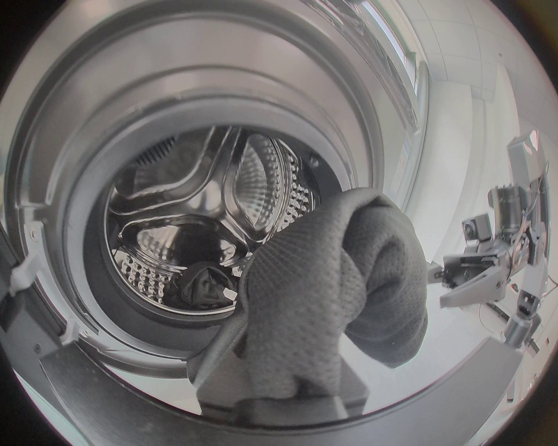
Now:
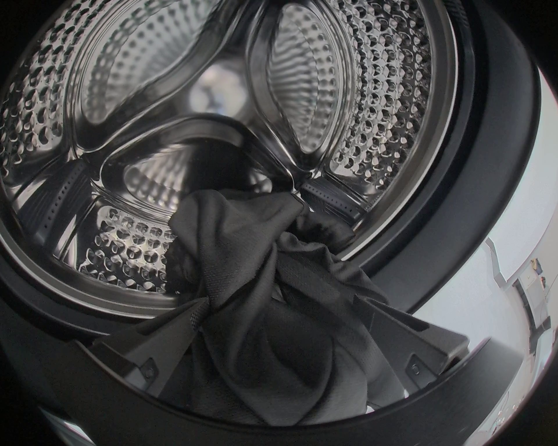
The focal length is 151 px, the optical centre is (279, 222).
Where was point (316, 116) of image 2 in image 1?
[264, 209]
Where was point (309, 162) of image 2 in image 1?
[259, 235]
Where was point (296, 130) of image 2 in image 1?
[251, 217]
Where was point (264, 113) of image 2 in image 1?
[229, 211]
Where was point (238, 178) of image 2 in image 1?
[211, 244]
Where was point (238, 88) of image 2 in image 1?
[215, 198]
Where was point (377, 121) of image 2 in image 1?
[298, 214]
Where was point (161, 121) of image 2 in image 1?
[169, 211]
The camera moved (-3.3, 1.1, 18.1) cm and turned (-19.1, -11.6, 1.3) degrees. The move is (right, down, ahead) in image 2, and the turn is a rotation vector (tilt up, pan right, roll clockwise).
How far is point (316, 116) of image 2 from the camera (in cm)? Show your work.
Same point in image 1: (264, 209)
Lens distortion: too large to triangulate
Estimated depth ≈ 25.9 cm
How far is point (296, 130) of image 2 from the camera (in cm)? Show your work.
Same point in image 1: (251, 217)
Lens distortion: too large to triangulate
Estimated depth ≈ 25.8 cm
